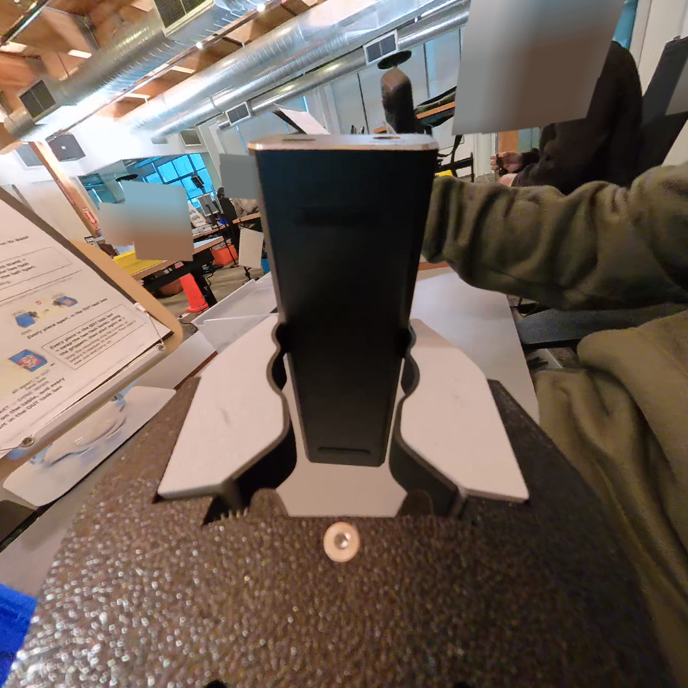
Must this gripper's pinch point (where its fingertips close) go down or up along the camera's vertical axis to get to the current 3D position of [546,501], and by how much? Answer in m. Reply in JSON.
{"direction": "down", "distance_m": 0.043}

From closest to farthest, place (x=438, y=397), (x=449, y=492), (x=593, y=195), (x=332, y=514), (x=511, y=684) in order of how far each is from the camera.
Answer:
(x=511, y=684)
(x=449, y=492)
(x=438, y=397)
(x=332, y=514)
(x=593, y=195)

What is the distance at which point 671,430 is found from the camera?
0.188 m

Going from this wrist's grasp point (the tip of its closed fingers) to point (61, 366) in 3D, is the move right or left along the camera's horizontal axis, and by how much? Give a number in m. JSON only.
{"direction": "left", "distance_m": 0.372}

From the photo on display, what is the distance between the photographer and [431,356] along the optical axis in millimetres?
99

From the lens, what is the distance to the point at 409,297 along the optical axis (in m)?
0.102

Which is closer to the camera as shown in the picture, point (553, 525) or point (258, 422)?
point (553, 525)

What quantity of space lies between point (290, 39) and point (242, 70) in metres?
0.971

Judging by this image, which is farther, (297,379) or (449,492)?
(297,379)

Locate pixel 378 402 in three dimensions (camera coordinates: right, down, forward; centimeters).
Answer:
(1.6, 2.7, 13.2)

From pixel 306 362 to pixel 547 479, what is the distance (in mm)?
87

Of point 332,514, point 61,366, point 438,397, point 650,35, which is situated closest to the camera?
point 438,397

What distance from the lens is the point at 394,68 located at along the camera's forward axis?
333 mm

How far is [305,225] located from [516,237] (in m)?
0.362

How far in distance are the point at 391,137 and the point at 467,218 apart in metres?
0.340

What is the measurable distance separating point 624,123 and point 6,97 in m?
7.394

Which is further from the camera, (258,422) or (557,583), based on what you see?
(258,422)

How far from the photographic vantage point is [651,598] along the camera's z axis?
0.180m

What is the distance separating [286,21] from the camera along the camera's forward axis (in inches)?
176.19

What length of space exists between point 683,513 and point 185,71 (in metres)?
7.375

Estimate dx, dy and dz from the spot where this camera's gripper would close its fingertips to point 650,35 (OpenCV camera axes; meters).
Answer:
(2.923, -2.925, 2.605)

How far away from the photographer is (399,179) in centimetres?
7.7

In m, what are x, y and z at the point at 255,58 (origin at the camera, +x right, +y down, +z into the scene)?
(-1.433, -4.616, 4.663)

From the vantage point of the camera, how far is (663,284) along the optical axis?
0.990 ft

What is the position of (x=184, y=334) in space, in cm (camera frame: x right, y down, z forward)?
(-161.4, -9.6, 291.9)

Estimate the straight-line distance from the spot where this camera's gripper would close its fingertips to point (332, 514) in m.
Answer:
0.216

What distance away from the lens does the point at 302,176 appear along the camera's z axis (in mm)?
78
